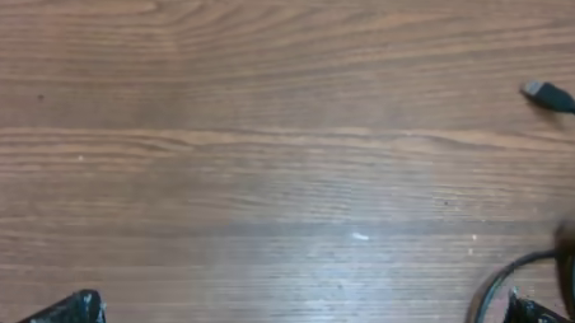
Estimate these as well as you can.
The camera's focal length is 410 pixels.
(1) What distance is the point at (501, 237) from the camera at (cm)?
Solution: 27.6 cm.
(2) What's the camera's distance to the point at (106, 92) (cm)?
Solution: 31.3 cm.
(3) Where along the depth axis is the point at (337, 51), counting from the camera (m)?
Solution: 0.341 m.
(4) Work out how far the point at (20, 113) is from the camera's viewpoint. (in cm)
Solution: 30.3 cm.
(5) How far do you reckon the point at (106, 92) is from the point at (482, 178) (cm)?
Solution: 28.5 cm.
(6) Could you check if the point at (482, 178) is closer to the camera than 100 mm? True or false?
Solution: False.
